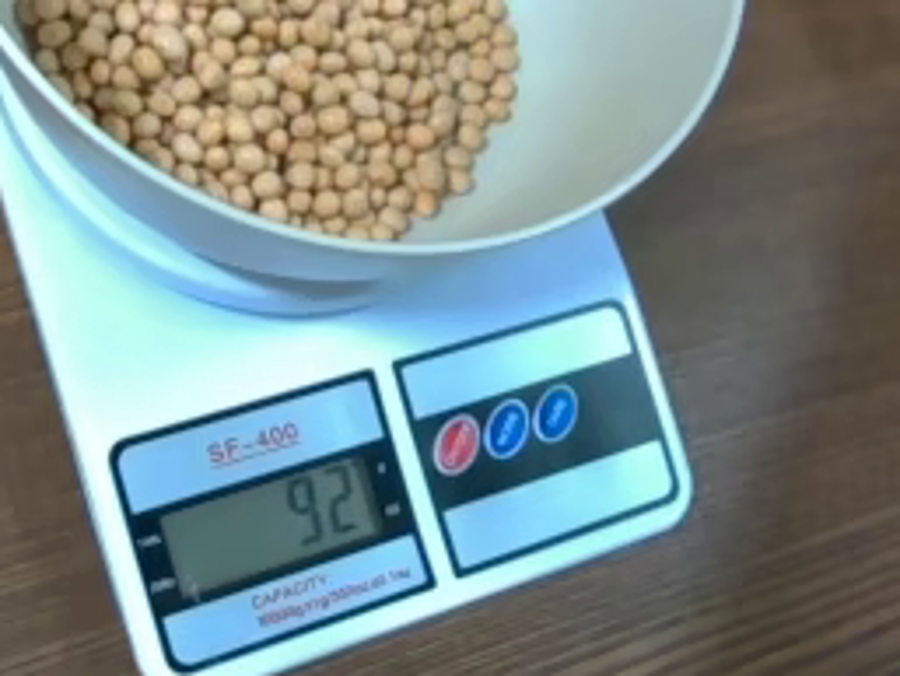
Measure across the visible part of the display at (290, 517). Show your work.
Actual size ≈ 5.0 cm
Edge pixels: (171, 561), (369, 490)
Size in the image = √((369 - 171)² + (561 - 490)²) = 210 px
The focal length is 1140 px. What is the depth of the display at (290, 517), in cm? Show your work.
Depth = focal length · actual size / size in the image = 1140 · 5.0 / 210 = 27.1 cm
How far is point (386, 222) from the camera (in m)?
0.26
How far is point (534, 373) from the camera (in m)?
0.29
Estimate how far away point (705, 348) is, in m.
0.33
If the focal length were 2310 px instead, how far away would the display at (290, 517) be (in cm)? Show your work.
Depth = focal length · actual size / size in the image = 2310 · 5.0 / 210 = 55.0 cm
